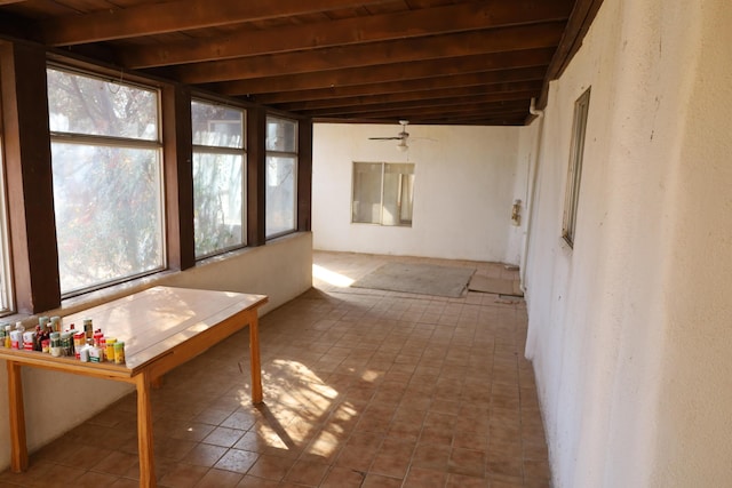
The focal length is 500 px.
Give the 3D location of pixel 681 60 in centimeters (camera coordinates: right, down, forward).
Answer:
(75, -44, 119)

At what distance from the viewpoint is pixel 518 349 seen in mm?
4746

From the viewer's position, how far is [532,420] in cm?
339

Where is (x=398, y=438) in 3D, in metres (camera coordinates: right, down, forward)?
(0.20, 1.22, 3.12)

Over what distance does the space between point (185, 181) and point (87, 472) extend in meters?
2.33

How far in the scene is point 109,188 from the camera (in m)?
3.60

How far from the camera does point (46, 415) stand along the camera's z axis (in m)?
2.96

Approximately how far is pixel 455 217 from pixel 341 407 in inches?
252

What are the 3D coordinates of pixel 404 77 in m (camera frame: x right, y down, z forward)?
(0.31, -1.37, 4.10)

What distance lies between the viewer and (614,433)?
147cm

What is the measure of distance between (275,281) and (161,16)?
3.52m

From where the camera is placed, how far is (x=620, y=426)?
143 cm

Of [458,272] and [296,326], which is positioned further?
[458,272]

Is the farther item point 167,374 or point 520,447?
point 167,374

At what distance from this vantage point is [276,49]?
325cm

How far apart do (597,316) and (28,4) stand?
3066 millimetres

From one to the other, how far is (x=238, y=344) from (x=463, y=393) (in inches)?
85.5

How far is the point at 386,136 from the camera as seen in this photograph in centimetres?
952

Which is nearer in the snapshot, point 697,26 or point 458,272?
point 697,26

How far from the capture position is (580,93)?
2848mm

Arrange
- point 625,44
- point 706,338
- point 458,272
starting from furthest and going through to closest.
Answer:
point 458,272 → point 625,44 → point 706,338

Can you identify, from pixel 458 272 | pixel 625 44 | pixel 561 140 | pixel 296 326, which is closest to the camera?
pixel 625 44

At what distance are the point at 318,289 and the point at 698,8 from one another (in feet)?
19.8
